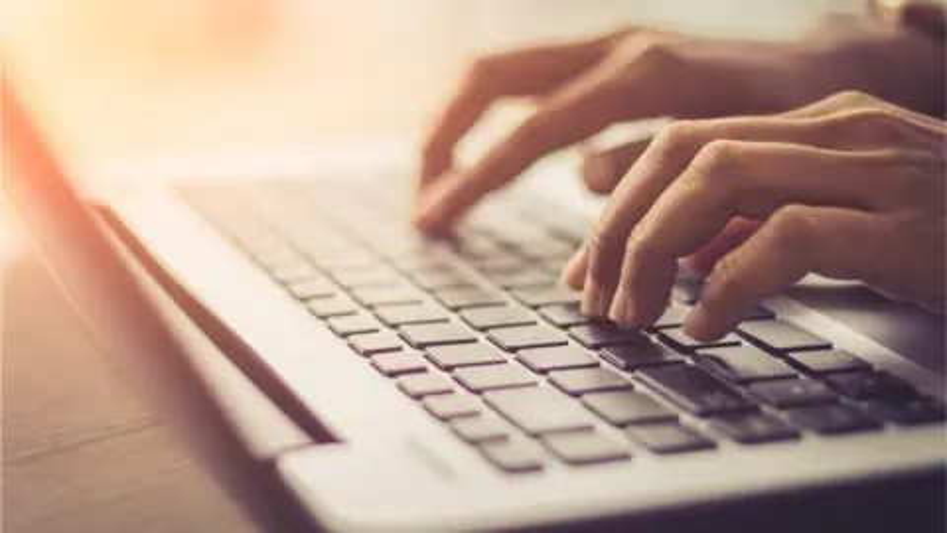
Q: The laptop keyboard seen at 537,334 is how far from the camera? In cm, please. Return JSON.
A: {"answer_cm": 72.3}
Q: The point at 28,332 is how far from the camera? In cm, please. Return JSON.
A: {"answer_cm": 73.5}
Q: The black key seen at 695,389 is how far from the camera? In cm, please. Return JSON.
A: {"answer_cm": 66.5}
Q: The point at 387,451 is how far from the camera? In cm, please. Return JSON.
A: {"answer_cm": 61.0}
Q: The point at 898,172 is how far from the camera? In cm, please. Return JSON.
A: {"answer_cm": 72.5}
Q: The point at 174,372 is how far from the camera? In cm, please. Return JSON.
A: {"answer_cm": 62.1}
